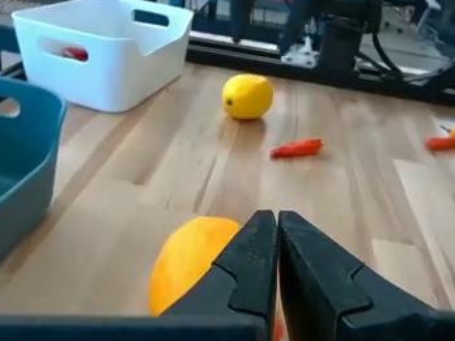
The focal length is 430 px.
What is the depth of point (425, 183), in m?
0.405
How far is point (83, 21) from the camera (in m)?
0.539
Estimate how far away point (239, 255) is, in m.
0.077
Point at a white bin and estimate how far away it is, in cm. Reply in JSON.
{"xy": [102, 45], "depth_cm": 40.4}
